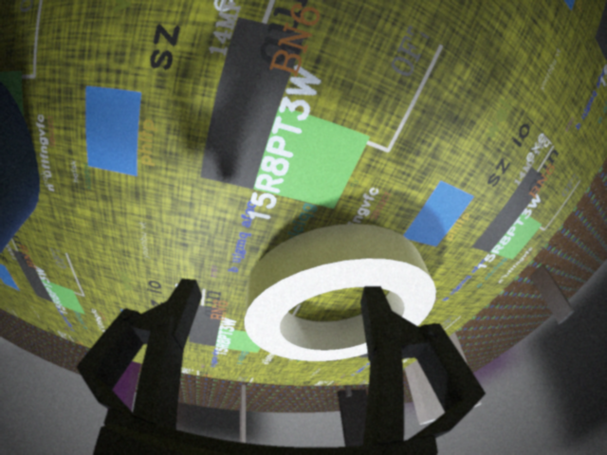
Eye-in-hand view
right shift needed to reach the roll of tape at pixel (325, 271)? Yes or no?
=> yes
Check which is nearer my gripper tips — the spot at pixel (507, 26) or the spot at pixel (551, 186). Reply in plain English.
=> That would be the spot at pixel (507, 26).
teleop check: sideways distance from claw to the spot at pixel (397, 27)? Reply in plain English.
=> 0.042m right to line up with the spot at pixel (397, 27).
